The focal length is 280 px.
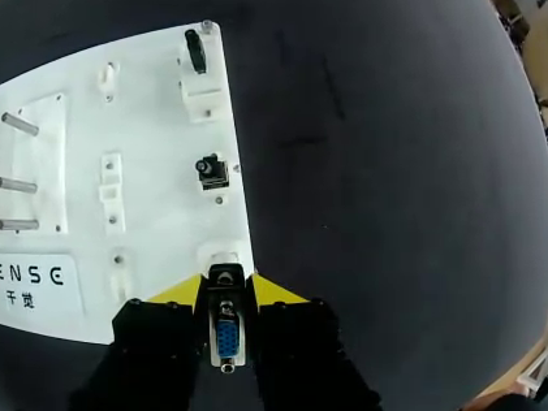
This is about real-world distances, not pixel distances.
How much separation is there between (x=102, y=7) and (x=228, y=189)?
0.771ft

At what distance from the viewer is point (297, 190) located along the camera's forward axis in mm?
199

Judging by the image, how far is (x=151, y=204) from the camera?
178 mm

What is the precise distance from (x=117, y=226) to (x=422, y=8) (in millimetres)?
382

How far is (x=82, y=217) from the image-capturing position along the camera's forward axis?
17.0 cm

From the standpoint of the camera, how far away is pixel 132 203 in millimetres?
176

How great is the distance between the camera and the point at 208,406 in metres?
0.183

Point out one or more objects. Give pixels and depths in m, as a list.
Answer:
- multi-pin plug [225,337]: 0.106 m

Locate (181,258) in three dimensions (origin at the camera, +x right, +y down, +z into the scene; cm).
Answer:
(-6.2, 3.7, 17.9)

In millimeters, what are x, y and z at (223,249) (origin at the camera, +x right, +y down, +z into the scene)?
(-34, 30, 182)

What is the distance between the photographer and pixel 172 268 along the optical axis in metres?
0.178

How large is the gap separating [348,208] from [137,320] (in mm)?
164

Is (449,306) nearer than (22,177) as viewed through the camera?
No

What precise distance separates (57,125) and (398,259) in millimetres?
297

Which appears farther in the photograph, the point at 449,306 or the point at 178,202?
the point at 449,306

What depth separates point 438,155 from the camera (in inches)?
8.49

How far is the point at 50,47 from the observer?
0.175m

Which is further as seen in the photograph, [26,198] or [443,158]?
[443,158]
